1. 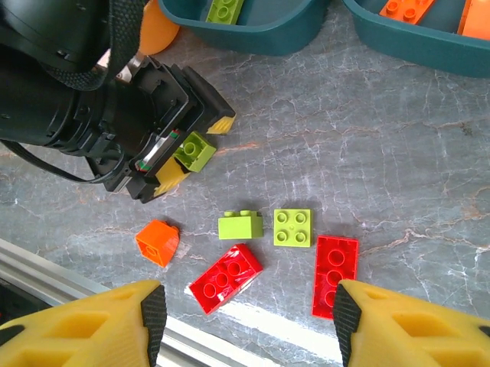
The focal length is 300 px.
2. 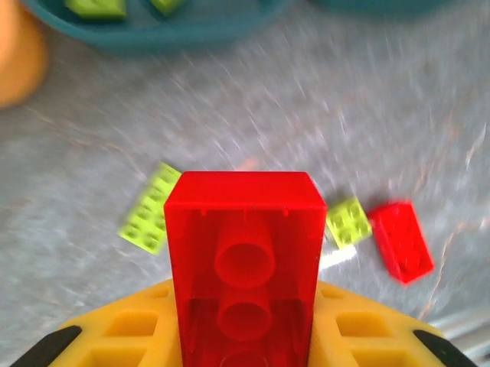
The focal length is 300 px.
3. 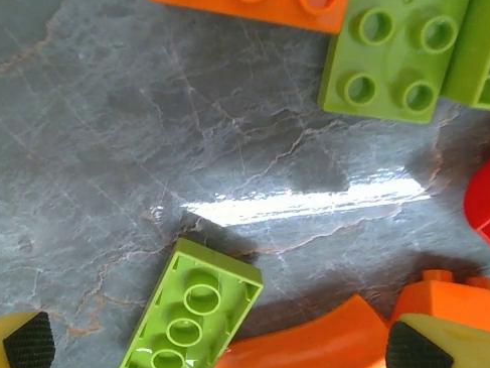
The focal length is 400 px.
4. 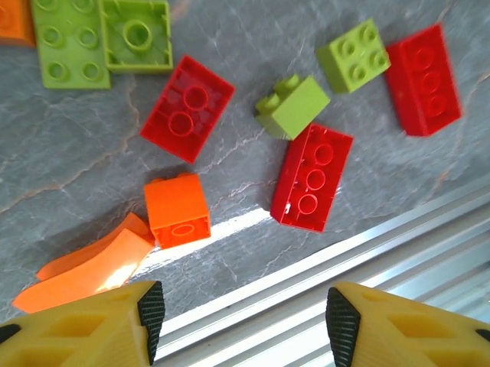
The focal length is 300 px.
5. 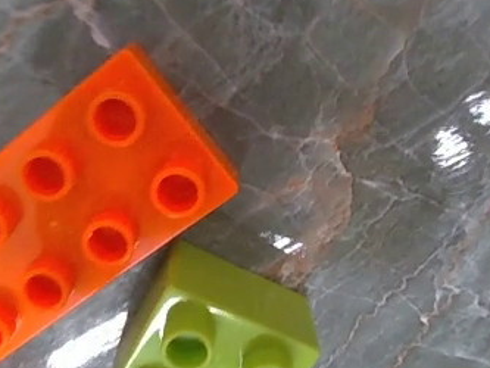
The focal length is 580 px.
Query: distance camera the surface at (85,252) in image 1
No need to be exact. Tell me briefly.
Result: 363 mm.
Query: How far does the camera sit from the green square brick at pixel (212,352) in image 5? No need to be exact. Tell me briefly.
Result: Approximately 98 mm.
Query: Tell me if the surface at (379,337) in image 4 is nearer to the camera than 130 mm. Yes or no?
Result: Yes.
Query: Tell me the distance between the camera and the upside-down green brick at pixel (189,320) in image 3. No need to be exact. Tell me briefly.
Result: I'd estimate 137 mm.
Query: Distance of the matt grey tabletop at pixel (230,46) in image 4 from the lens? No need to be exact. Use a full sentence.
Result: The camera is 179 mm from the matt grey tabletop at pixel (230,46) in image 4.
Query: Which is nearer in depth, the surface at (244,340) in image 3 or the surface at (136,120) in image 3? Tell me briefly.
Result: The surface at (136,120) in image 3 is closest.
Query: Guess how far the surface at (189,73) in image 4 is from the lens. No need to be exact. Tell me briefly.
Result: Estimated at 160 mm.
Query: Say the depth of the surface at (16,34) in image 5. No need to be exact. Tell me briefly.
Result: About 102 mm from the camera.
